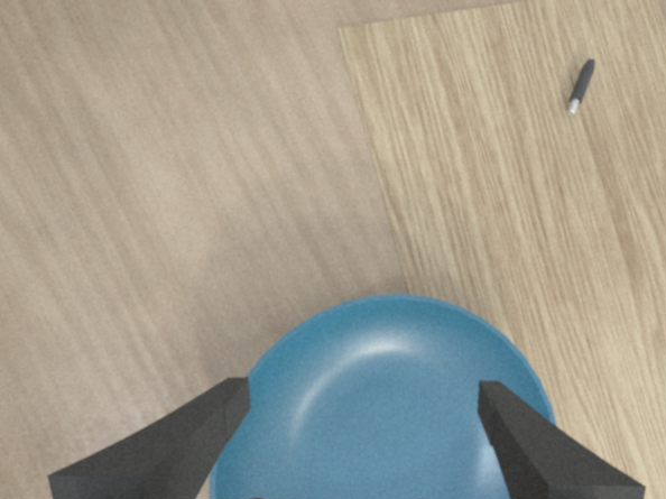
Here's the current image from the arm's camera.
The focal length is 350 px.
side-to-side offset of the plug from fingertips
A rough figure will do. Answer in a sentence.

The left/right displacement of the plug relative to the tool tip is 15cm to the right.

Of point x=447, y=63 and the bowl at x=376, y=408, which is nearer to your fingertips? Answer in a sentence.

The fingertips lie closer to one of point x=447, y=63 and the bowl: the bowl.

what sideways move puts the gripper in line with point x=280, y=240? A rough figure will do. Answer in a sentence.

Relative to the jaws, the side-to-side position of point x=280, y=240 is 6cm to the left.

